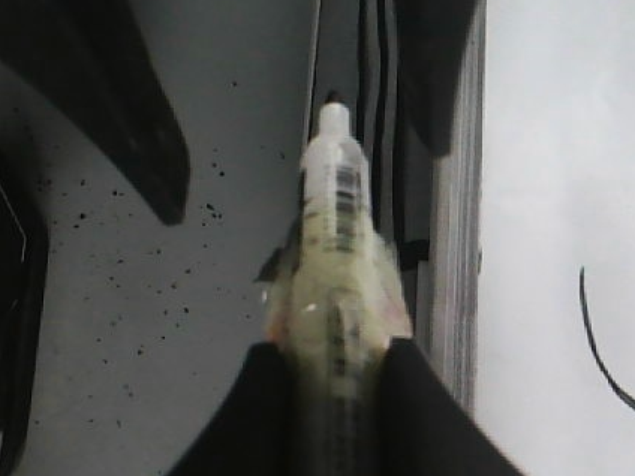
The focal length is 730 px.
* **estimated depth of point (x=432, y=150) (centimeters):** 14.7
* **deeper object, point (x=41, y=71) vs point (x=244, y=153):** point (x=244, y=153)
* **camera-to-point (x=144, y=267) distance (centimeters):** 107.1
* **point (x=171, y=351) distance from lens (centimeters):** 106.1
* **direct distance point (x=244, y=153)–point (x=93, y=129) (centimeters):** 101.0
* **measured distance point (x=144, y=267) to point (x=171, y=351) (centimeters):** 12.6
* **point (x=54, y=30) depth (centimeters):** 11.4
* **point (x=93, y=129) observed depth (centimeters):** 12.9
